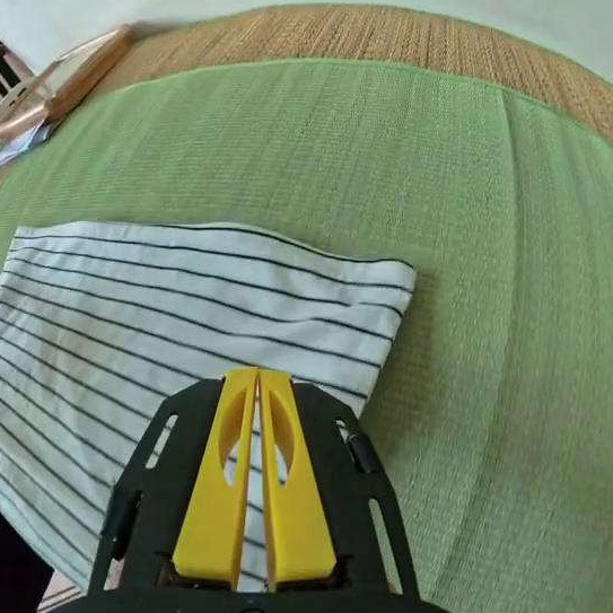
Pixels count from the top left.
From the camera's viewpoint, is pixel (318, 572) closer in than pixel (426, 519)?
[1] Yes
[2] No
-> [1] Yes
distance from camera to pixel (78, 558)?
[1] 10.9 inches
[2] 6.3 inches
-> [2] 6.3 inches
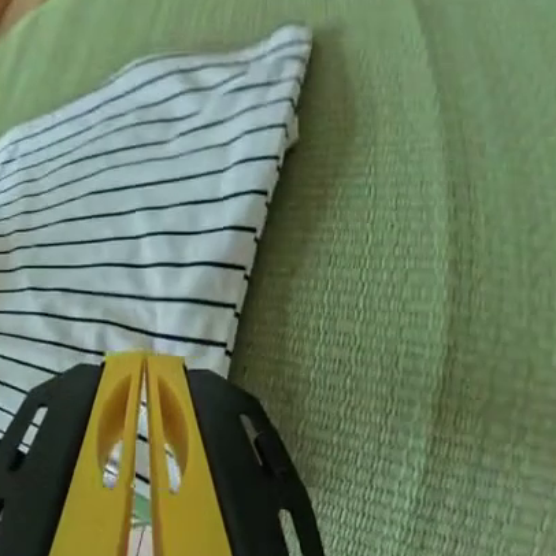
From the camera's viewpoint, is pixel (445, 362) closer in than pixel (114, 122)?
[1] No
[2] Yes
-> [2] Yes
distance from camera to pixel (173, 33)?
[1] 13.9 inches
[2] 9.6 inches
-> [1] 13.9 inches
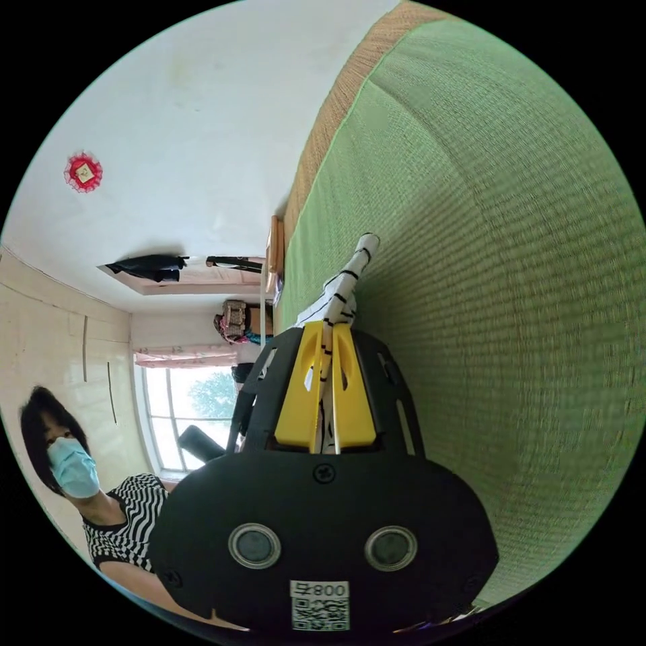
From the camera's viewpoint, is pixel (439, 451) closer in than pixel (256, 280)?
[1] No
[2] Yes
-> [2] Yes
distance from camera to pixel (170, 350)?
[1] 25.4 inches
[2] 49.9 inches
[3] 98.1 inches
[4] 193.0 inches
-> [3] 98.1 inches
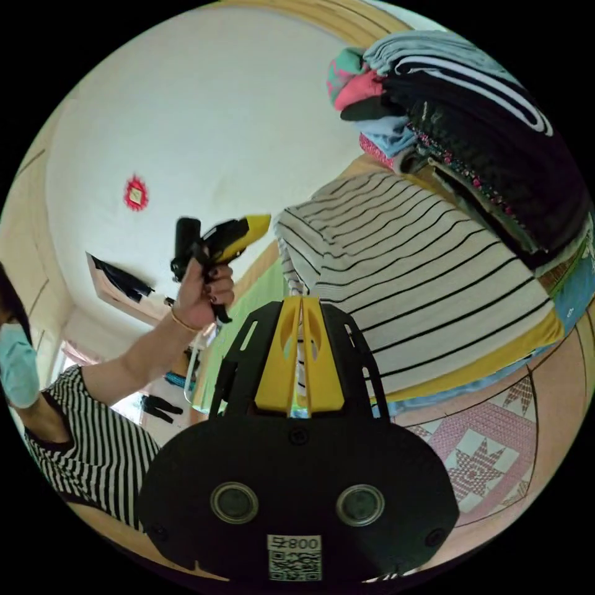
From the camera's viewpoint, is pixel (265, 167) closer in than pixel (158, 309)?
[1] No
[2] Yes
-> [2] Yes
distance from camera to pixel (250, 154)?
[1] 42.0 inches
[2] 27.6 inches
-> [2] 27.6 inches
